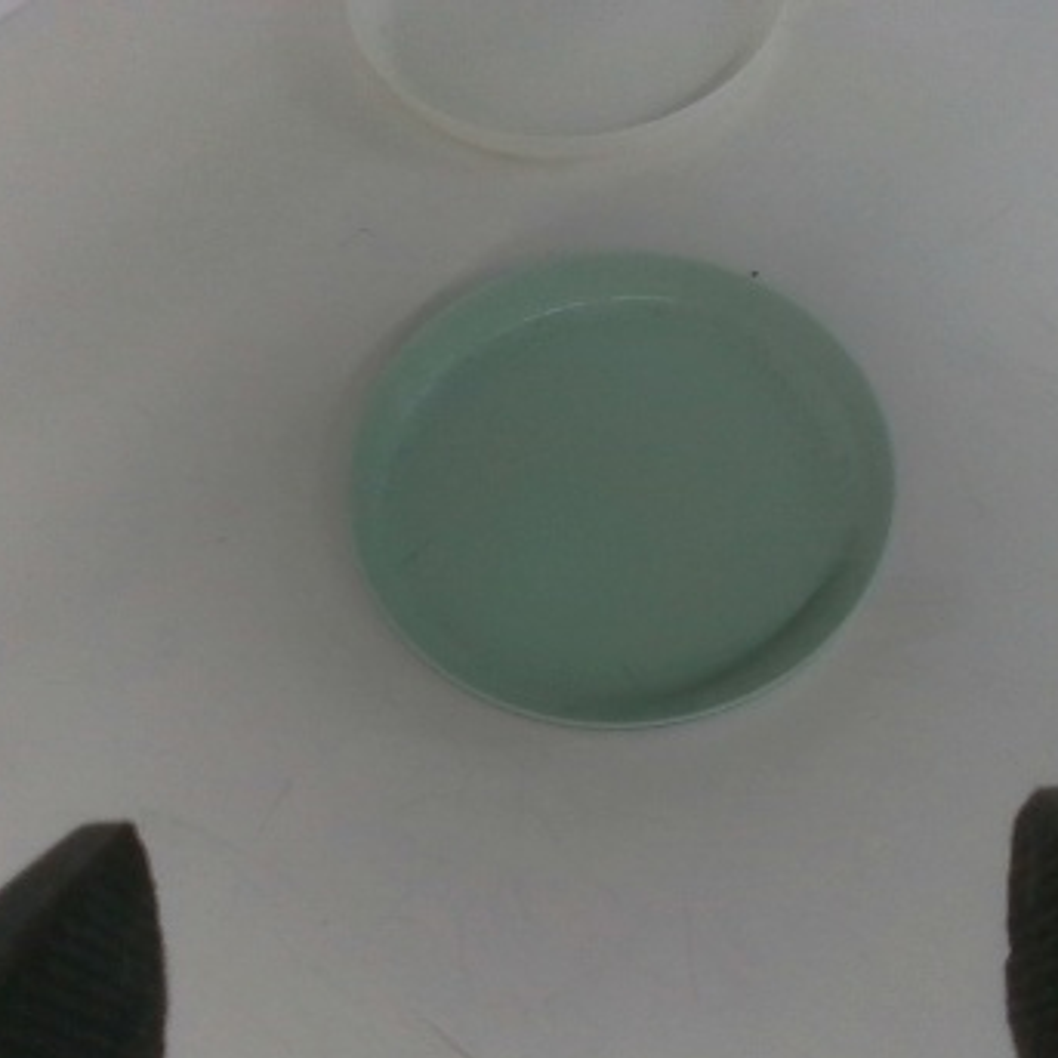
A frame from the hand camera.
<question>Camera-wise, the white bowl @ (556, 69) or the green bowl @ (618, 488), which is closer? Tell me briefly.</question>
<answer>Closer: the green bowl</answer>
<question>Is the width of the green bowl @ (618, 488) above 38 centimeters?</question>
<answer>No.</answer>
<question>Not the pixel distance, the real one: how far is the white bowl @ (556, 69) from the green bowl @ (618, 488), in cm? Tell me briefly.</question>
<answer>They're about 22.9 centimeters apart.</answer>
